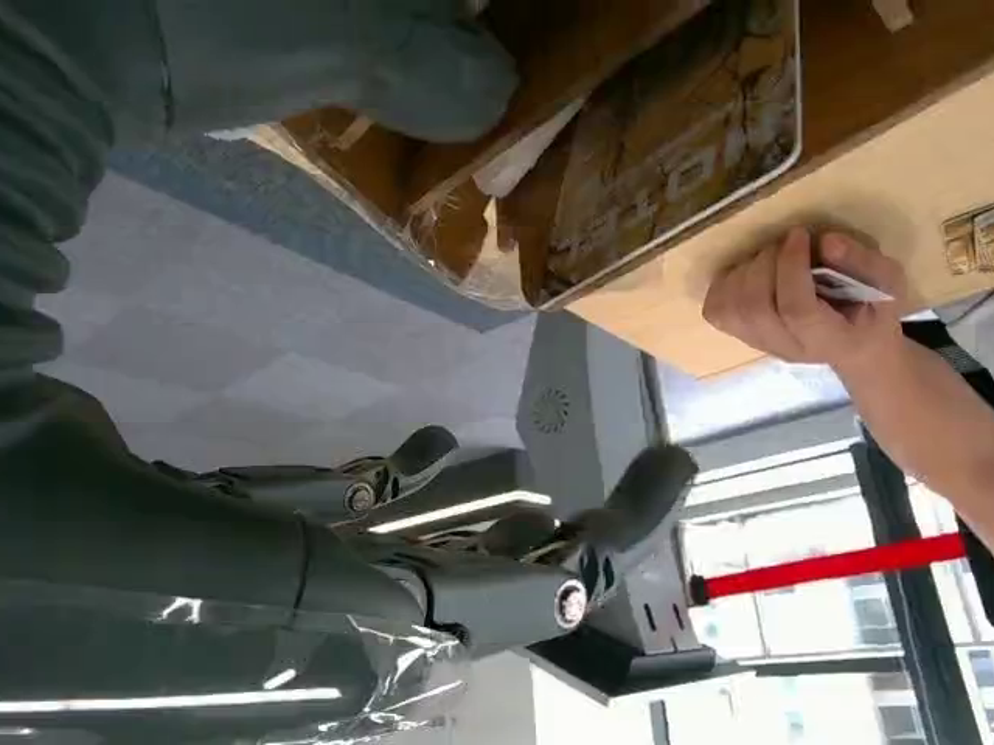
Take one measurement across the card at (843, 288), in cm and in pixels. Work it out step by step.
Actual size ≈ 4.4 cm
Edges: (813, 278), (883, 301)
Apparent size = √((883 − 813)² + (301 − 278)²) = 74 px
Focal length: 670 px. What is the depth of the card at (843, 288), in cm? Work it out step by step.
Distance from the camera = focal length × actual size / apparent size = 670 × 4.4 / 74 = 39.8 cm
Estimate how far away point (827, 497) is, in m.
3.36
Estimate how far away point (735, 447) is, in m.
3.26
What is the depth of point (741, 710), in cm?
336.5
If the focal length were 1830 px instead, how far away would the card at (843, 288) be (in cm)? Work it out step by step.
Distance from the camera = focal length × actual size / apparent size = 1830 × 4.4 / 74 = 108.8 cm
